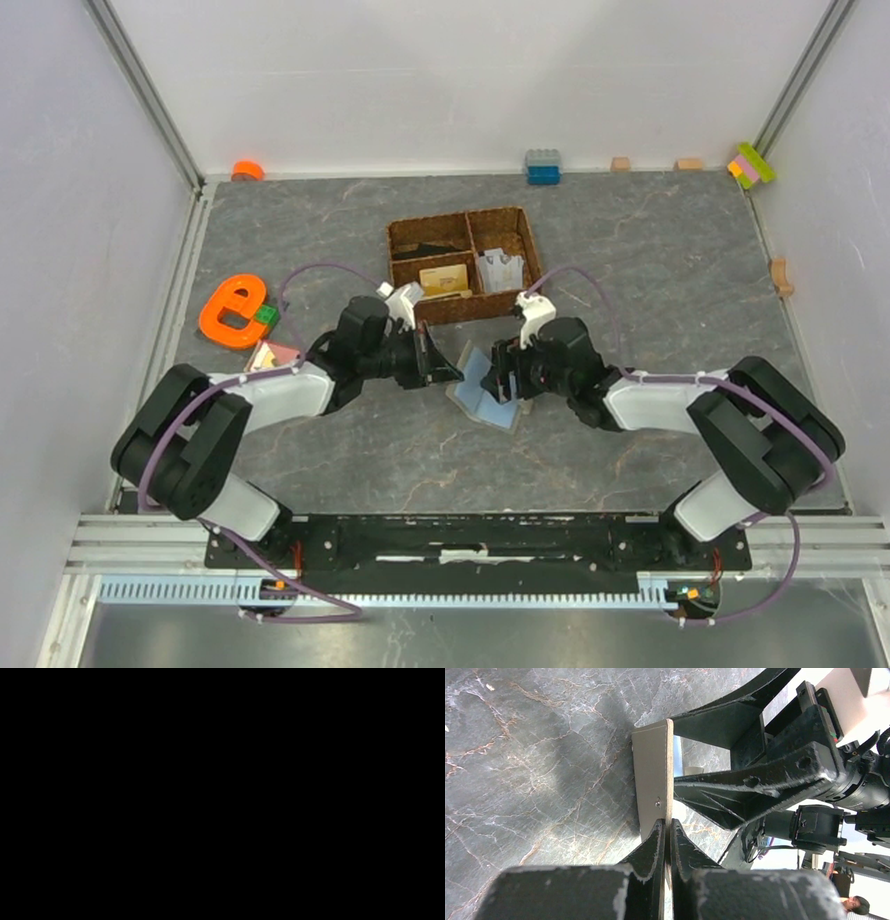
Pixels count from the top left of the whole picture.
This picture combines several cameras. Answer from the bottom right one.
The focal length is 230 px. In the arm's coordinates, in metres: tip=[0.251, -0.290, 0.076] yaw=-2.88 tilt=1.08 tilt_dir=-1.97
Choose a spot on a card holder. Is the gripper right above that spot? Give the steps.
Card holder: pixel (651, 772)
Spot straight below the gripper: (608, 811)
Offset right in the picture ≈ 0.011 m
Offset up in the picture ≈ 0.032 m
Picture right, in the arm's axes = (cos(yaw), sin(yaw)) = (cos(-2.88), sin(-2.88)) = (-0.966, -0.259)
Picture up, in the arm's axes = (-sin(yaw), cos(yaw)) = (0.259, -0.966)
Move = offset right × picture right + offset up × picture up = 0.011 × (-0.966, -0.259) + 0.032 × (0.259, -0.966) = (-0.002, -0.034) m
Goal = tip + move = (0.251, -0.290) + (-0.002, -0.034) = (0.249, -0.324) m
Length of the move = √((-0.002)² + (-0.034)²) = 0.034 m
Lined up (within 0.02 m)? 0.034 ≥ 0.02, so no
